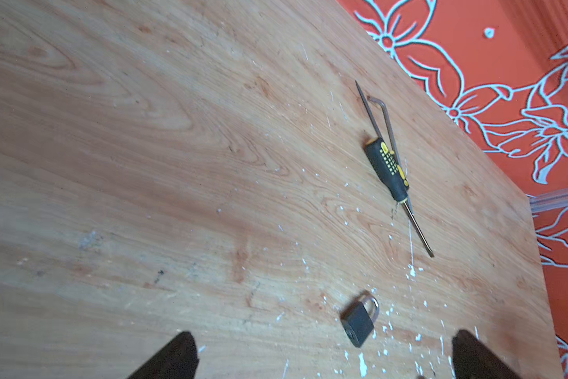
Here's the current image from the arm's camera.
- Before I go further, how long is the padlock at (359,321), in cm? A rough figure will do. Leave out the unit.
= 5
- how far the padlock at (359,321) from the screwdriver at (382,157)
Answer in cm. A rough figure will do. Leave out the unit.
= 19
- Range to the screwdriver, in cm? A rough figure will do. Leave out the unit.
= 36
